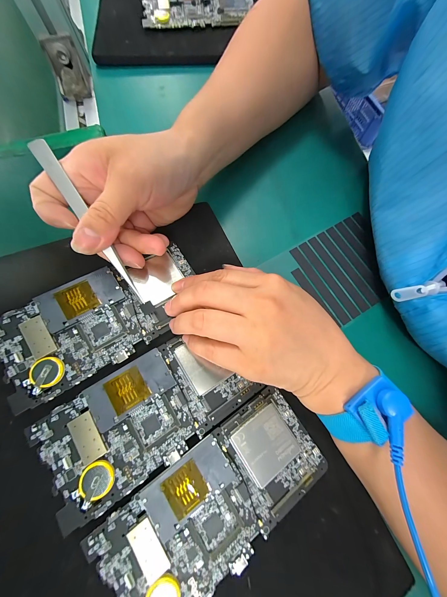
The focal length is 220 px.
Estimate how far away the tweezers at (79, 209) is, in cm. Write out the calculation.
Edge pixels: (35, 139), (142, 302)
Actual size across the line of sight ≈ 14.0 cm
Size in pixels = √((142 - 35)² + (302 - 139)²) = 195 px
Distance from the camera = focal length × actual size / size in pixels = 220 × 14.0 / 195 = 15.8 cm
